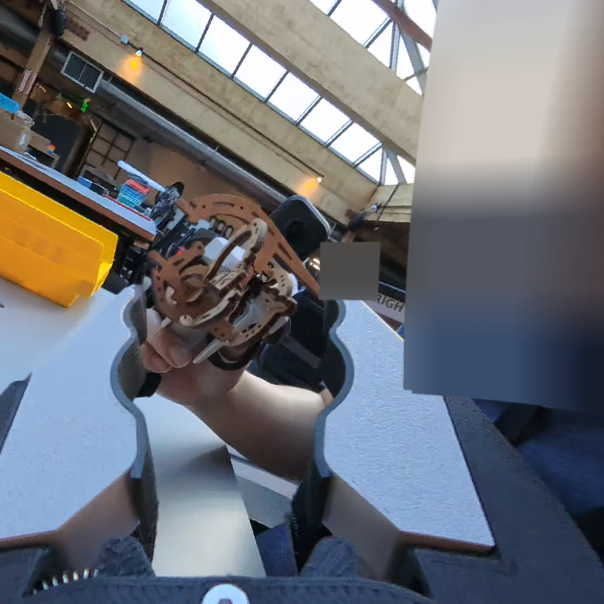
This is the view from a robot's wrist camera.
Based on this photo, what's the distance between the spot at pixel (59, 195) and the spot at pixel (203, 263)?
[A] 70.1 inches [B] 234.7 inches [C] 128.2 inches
[A]
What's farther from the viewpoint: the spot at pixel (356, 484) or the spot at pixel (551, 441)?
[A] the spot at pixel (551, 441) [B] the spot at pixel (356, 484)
[A]
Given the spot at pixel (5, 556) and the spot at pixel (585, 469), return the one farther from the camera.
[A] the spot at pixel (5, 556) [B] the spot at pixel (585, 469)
[B]
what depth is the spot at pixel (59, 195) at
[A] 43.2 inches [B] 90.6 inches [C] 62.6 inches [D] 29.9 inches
[C]
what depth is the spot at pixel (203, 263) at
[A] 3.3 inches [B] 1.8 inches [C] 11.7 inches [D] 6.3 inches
[D]
